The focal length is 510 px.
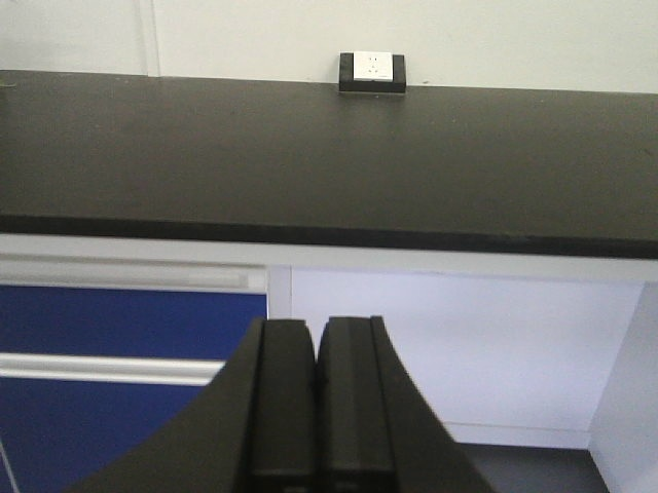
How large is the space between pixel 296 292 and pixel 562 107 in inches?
25.60

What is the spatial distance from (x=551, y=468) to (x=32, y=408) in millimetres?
1086

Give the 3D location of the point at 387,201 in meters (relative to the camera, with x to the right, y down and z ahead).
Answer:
(0.082, -0.027, 0.586)

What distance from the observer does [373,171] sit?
2.214ft

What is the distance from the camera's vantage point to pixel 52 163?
0.664 meters

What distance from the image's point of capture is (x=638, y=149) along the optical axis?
0.782 metres

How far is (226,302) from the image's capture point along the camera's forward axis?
0.609 meters

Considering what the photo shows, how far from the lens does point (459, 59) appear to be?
3.794 ft

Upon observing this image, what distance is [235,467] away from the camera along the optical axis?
7.0cm

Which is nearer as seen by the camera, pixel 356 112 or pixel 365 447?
pixel 365 447

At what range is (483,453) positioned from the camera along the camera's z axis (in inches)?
47.50

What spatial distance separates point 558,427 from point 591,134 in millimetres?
703

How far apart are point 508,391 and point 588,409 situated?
0.633 ft

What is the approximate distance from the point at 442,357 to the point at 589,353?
1.001 feet

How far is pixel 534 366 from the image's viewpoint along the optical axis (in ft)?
3.586

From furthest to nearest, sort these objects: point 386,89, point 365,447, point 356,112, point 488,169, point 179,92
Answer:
1. point 386,89
2. point 179,92
3. point 356,112
4. point 488,169
5. point 365,447

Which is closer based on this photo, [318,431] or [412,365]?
[318,431]

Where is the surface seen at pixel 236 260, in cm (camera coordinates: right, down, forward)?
(-8.7, 3.9, 55.1)

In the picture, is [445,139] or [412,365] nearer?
[445,139]

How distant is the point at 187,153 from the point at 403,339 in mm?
612

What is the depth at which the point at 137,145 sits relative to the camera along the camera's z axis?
2.438 ft

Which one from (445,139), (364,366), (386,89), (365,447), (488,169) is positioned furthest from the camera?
(386,89)

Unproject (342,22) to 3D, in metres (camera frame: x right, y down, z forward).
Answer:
(0.058, -0.450, 1.124)
